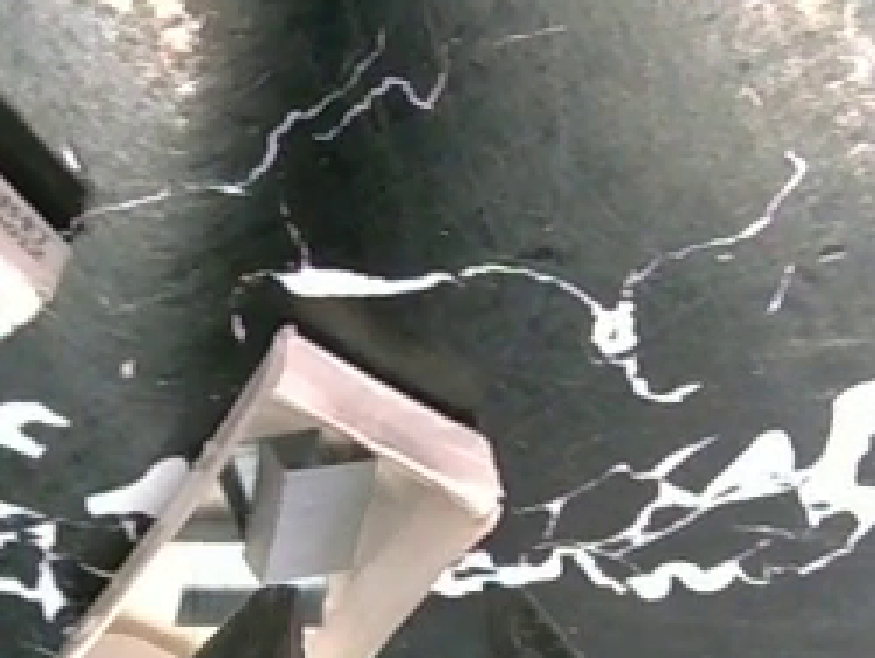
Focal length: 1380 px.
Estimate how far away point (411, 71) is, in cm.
14.4
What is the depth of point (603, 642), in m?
0.18
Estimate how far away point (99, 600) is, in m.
0.18
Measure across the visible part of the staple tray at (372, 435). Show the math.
Real size ≈ 3.3 cm
Edges: (171, 494), (387, 643)
Size in the image = sqrt((387 - 171)^2 + (643 - 494)^2) = 262 px
